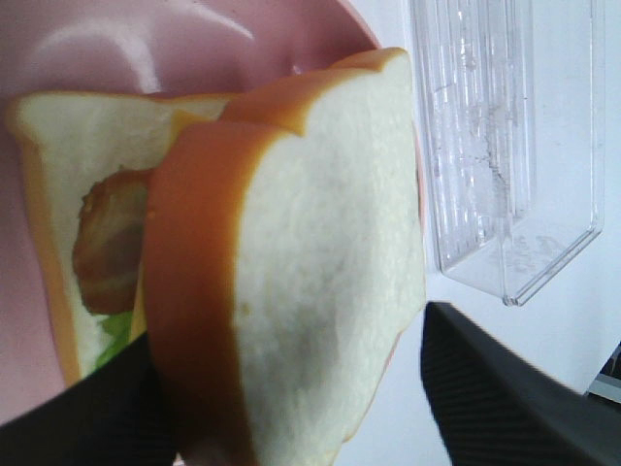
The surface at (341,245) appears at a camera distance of 10.2 cm.
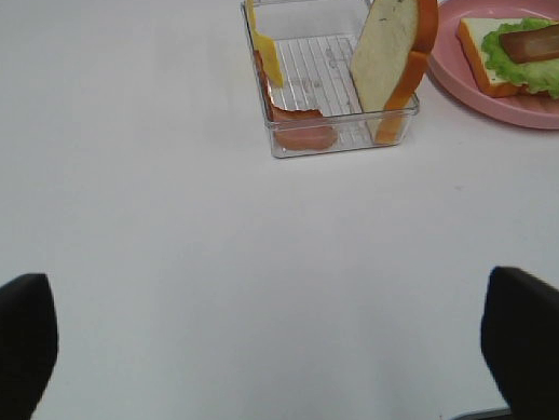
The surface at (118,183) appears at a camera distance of 45.8 cm.
